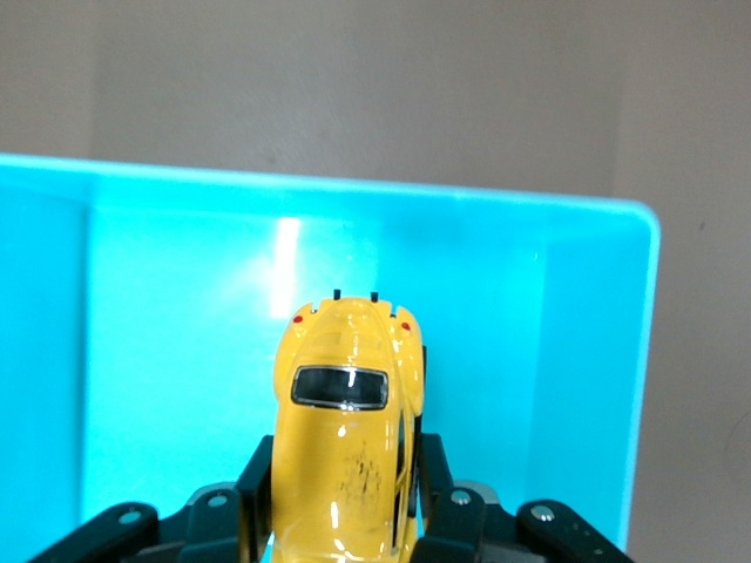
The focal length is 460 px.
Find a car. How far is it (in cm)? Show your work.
Position in the image: (347, 398)
Edge pixels: (276, 426), (419, 429)
Size in the image = sqrt((419 - 276)^2 + (429 - 426)^2) = 143 px
True size ≈ 4.2 cm
Depth = focal length * true size / size in the image = 460 * 4.2 / 143 = 13.5 cm
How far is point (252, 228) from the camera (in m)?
0.27
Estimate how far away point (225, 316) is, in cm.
27.3
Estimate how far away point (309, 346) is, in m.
0.13
